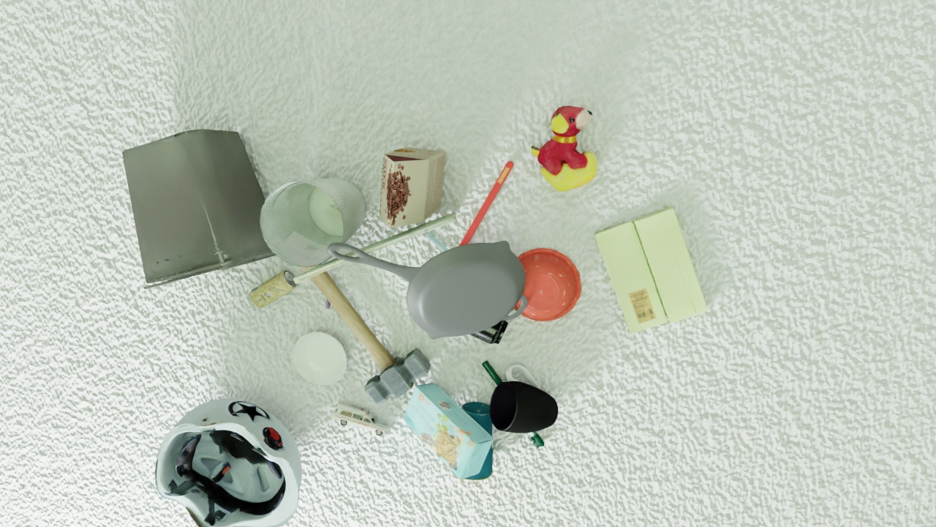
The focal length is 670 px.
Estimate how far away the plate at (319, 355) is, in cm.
123.6
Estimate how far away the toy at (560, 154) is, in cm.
106.0
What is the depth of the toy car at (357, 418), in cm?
125.2
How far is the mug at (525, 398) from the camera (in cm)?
116.5
